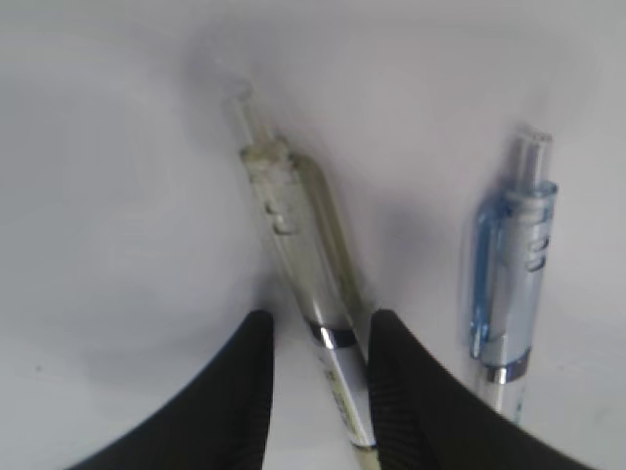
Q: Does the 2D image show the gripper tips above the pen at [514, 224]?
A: no
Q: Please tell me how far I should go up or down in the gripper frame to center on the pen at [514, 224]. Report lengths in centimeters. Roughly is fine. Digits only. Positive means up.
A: 3
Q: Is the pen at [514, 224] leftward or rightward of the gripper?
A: right
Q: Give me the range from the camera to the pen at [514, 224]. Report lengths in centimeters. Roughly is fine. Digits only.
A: 11
